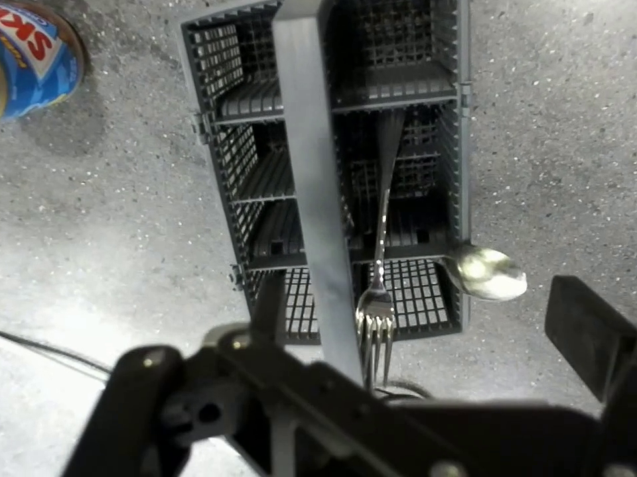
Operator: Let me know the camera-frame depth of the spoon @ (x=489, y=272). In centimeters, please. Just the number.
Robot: 28.0
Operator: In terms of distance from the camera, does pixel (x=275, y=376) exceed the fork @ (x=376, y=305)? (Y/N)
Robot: N
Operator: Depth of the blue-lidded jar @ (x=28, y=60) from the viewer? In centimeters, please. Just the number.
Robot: 32.0
